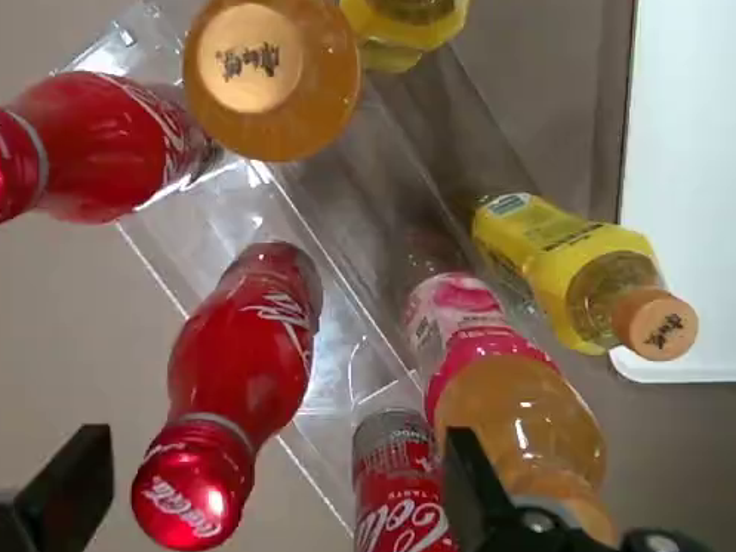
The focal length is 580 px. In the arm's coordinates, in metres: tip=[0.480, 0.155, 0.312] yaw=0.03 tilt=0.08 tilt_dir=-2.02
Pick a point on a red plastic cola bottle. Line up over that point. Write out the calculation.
Red plastic cola bottle: at (237, 367)
Spot straight below the gripper: (291, 387)
Offset right in the image ~ -0.017 m
Offset up in the image ~ 0.010 m
Image right, in the arm's axes = (cos(yaw), sin(yaw)) = (cos(0.03), sin(0.03)) = (1.000, 0.030)
Image up, in the arm's axes = (-sin(yaw), cos(yaw)) = (-0.030, 1.000)
Move = offset right * image right + offset up * image up = -0.017 * (1.000, 0.030) + 0.010 * (-0.030, 1.000) = (-0.017, 0.009) m
Target = tip + move = (0.480, 0.155) + (-0.017, 0.009) = (0.463, 0.164) m
Length of the move = sqrt((-0.017)**2 + 0.009**2) = 0.019 m
Already lined up (within 0.02 m)? 0.019 < 0.02, so yes
